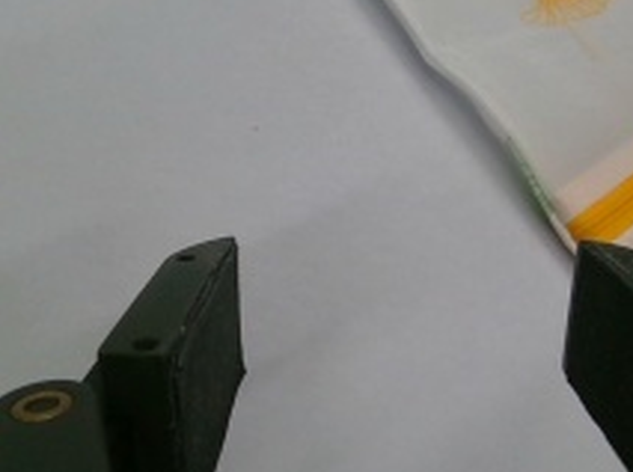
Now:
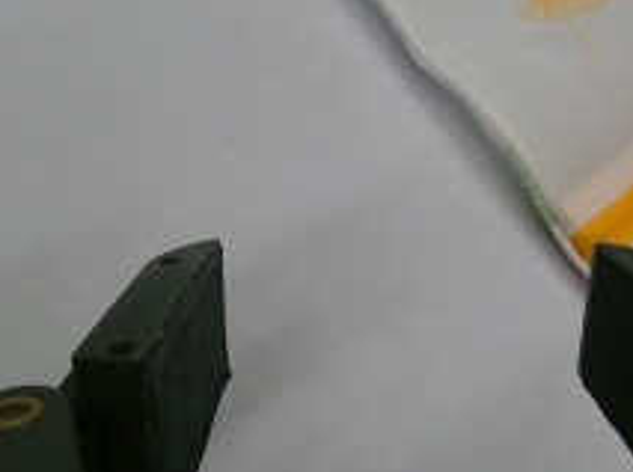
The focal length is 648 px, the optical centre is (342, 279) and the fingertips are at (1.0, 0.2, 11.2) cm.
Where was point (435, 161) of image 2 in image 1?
[440, 153]
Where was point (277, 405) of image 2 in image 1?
[286, 399]
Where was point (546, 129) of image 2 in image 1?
[546, 125]
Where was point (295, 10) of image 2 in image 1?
[312, 12]
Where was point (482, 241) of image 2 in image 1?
[483, 228]
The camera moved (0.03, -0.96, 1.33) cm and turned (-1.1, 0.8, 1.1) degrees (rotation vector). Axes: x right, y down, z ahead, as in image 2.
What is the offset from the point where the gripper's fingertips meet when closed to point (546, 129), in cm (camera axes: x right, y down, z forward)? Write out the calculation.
Match in image 1: (546, 125)
Lens distortion: small, but the parallax is too slight for a reliable depth
Estimated depth ≈ 19.2 cm
Right of the camera = (x - centre x) * depth / focal length = (546 - 342) * 19.2 / 648 = 6.0 cm
Down from the camera = (y - centre y) * depth / focal length = (129 - 279) * 19.2 / 648 = -4.4 cm
From the fingertips = (right, down, depth) - fingertips = (6.0, -4.4, 19.2) - (1.0, 0.2, 11.2) = (5.0, -4.6, 8.0) cm
Would closing now pinch that exact spot? no
